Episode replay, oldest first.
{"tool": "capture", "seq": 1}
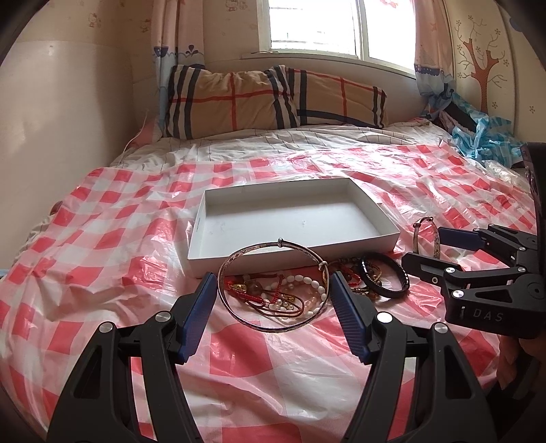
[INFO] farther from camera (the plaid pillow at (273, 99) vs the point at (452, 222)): The plaid pillow at (273, 99).
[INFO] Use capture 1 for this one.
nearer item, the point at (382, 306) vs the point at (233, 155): The point at (382, 306).
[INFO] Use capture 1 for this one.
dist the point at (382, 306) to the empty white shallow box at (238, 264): 17.6 centimeters.
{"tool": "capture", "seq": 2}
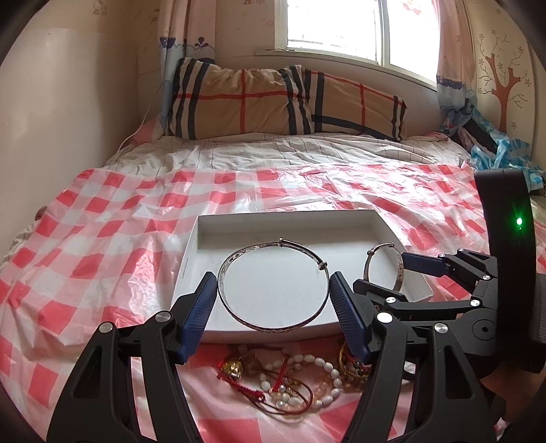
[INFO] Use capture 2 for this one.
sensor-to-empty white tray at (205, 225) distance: 30.8 centimeters.
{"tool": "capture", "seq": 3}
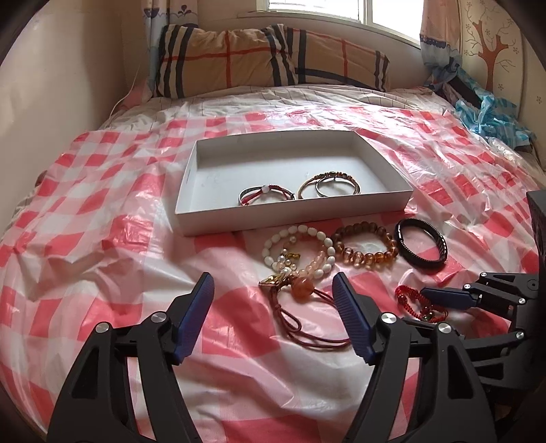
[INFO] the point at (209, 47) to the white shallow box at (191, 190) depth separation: 36.8 centimeters.
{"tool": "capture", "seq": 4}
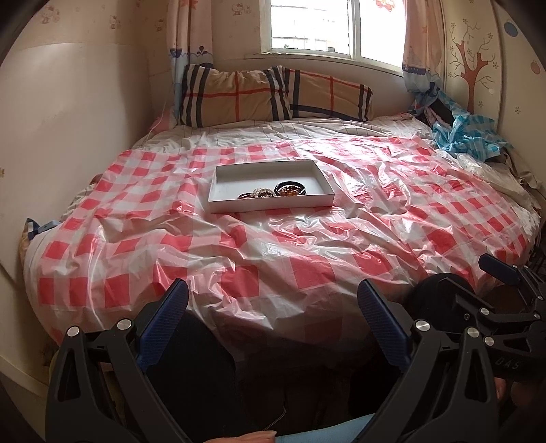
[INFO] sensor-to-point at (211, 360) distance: 21.8 centimeters.
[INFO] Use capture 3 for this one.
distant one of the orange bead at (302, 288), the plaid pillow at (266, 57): The plaid pillow.
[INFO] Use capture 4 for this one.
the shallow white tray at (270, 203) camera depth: 46.6 centimeters.
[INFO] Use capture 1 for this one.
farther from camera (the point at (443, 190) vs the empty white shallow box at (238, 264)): The point at (443, 190).
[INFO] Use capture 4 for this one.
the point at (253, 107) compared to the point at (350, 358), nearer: The point at (350, 358).
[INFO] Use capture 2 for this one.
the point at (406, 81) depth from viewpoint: 85.5 centimeters.
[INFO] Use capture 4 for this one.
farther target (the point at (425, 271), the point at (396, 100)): The point at (396, 100).
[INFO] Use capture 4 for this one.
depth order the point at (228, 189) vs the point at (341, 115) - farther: The point at (341, 115).
